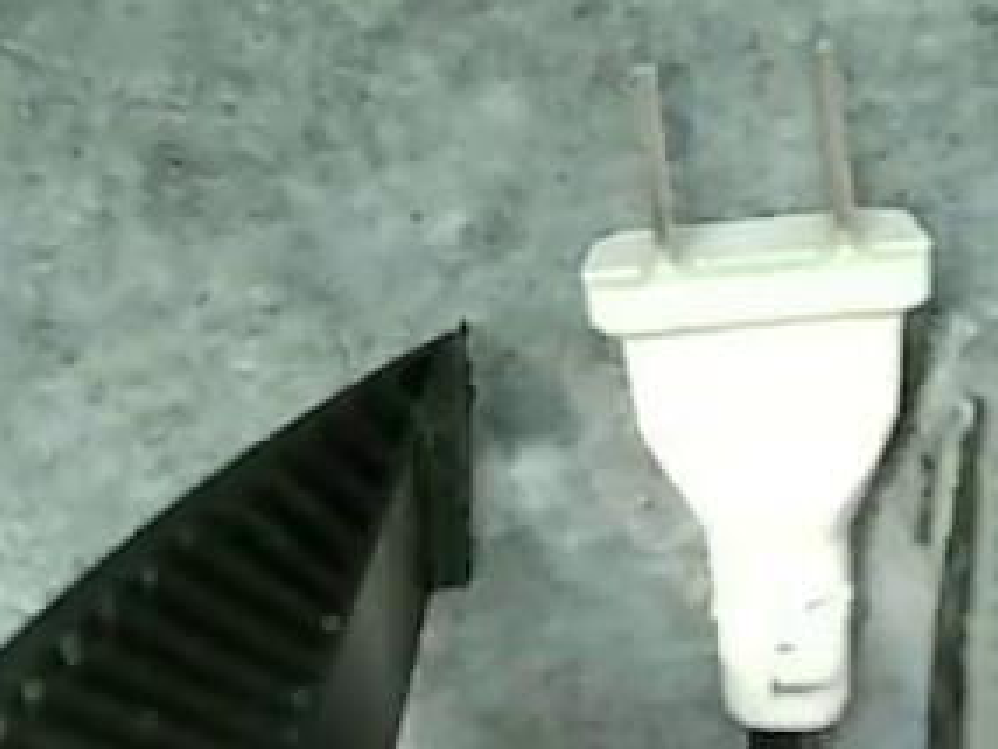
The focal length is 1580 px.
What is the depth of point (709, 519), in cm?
11.7
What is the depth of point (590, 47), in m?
0.111
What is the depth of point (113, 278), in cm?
11.8
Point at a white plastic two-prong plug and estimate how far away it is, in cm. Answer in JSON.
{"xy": [765, 327], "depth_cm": 11.3}
